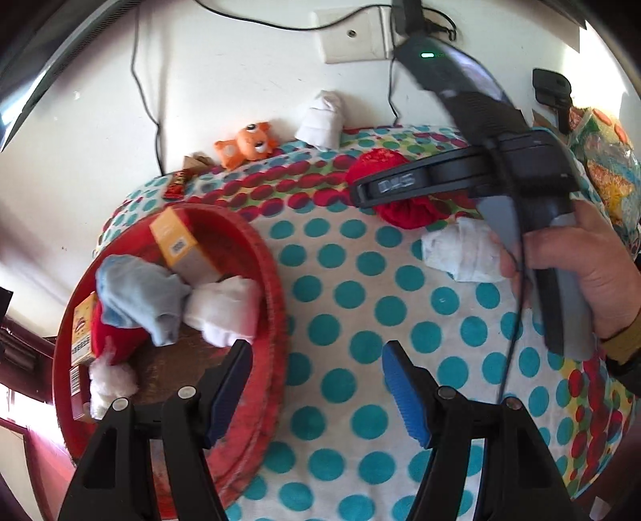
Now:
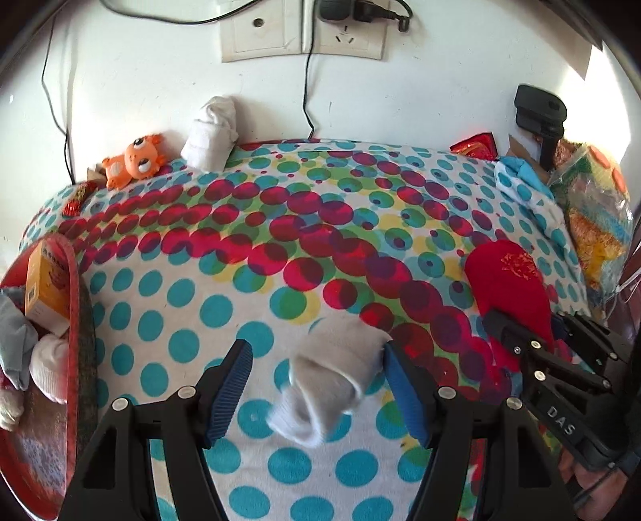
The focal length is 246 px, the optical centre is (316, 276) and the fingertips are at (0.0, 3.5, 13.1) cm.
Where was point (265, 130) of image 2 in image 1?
[359, 119]
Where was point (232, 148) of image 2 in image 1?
[341, 131]
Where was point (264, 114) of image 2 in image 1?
[358, 106]
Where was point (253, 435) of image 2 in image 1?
[446, 313]
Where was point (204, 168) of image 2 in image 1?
[324, 147]
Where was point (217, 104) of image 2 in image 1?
[327, 96]
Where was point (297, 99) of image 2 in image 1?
[384, 94]
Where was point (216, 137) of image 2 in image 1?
[334, 121]
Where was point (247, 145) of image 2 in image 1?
[348, 130]
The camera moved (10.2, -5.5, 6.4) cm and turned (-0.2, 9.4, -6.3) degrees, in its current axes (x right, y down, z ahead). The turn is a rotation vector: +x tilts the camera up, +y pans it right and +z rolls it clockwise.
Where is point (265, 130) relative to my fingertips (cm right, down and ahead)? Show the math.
Match in image 1: (359, 119)
Lens distortion: too large to triangulate
Estimated depth ≈ 25.7 cm
Right of the camera ≈ -6.3 cm
Down from the camera ≈ -17.8 cm
From the fingertips = (right, down, depth) - fingertips = (-6.3, -17.8, 25.7) - (0.0, 3.5, 13.1) = (-6.3, -21.3, 12.6) cm
Would closing now pinch that exact spot? no
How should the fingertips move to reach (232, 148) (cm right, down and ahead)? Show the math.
Match in image 1: (341, 131)
Lens distortion: too large to triangulate
Estimated depth ≈ 25.6 cm
Right of the camera ≈ -10.1 cm
Down from the camera ≈ -15.5 cm
From the fingertips = (right, down, depth) - fingertips = (-10.1, -15.5, 25.6) - (0.0, 3.5, 13.1) = (-10.1, -19.0, 12.5) cm
Would closing now pinch that exact spot? no
